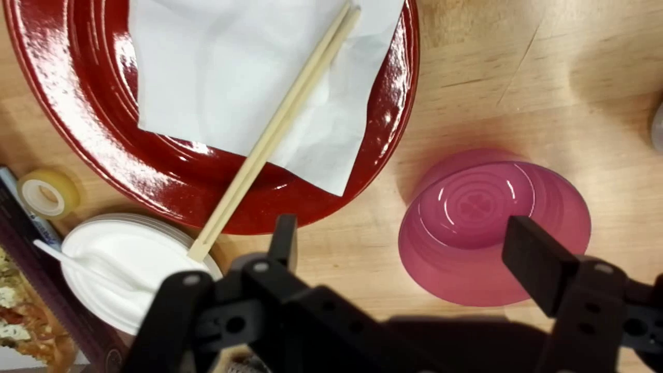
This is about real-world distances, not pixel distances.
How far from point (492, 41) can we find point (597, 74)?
0.068 m

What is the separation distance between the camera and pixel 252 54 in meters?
0.245

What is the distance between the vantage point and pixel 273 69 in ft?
0.813

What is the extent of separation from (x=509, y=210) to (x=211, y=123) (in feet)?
0.754

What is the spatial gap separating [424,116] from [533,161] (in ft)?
0.274

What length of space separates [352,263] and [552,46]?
0.710ft

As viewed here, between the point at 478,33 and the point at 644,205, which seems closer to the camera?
the point at 478,33

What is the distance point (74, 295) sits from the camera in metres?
0.367

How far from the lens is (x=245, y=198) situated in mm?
294

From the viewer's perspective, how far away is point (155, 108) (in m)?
0.275

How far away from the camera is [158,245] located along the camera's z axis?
0.323 metres

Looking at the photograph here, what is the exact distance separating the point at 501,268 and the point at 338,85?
0.607ft

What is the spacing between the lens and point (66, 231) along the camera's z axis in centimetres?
35.6

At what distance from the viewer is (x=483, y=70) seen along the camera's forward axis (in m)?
0.242

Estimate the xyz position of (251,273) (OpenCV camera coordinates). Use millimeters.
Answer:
(-23, 25, 110)

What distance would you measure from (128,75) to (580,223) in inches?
12.48

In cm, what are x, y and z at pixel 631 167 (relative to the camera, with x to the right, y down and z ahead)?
(20.5, -1.4, 26.0)

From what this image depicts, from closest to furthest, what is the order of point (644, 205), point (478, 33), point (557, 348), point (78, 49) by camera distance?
point (557, 348)
point (478, 33)
point (78, 49)
point (644, 205)

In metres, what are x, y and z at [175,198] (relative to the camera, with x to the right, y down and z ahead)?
(-0.122, 0.009, 0.296)

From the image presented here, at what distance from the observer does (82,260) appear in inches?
13.55

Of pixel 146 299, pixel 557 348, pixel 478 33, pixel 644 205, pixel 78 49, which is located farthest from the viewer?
pixel 146 299

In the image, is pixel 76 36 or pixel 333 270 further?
pixel 333 270
